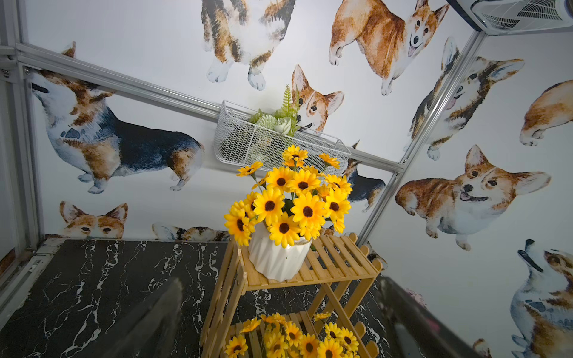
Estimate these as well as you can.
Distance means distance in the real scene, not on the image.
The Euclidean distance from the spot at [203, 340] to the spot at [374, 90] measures 32.3 in.
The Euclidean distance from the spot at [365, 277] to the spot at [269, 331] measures 8.0 in.
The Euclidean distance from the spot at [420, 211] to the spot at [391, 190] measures 5.8 in.
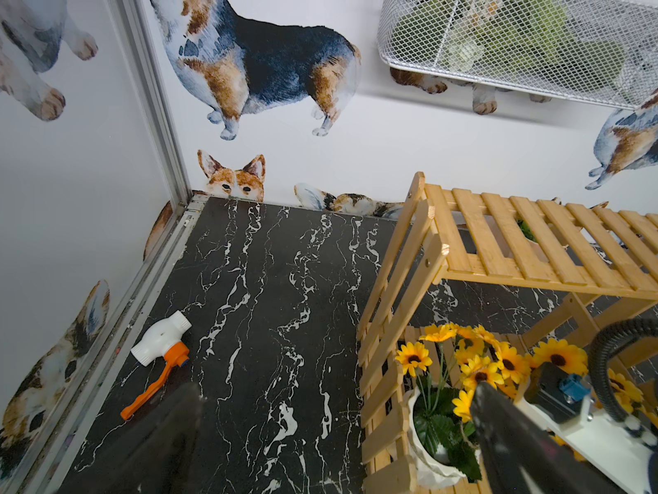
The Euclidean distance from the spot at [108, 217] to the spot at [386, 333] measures 17.8 in.
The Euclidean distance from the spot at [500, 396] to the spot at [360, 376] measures 14.2 in.
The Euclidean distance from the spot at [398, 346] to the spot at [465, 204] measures 10.6 in.
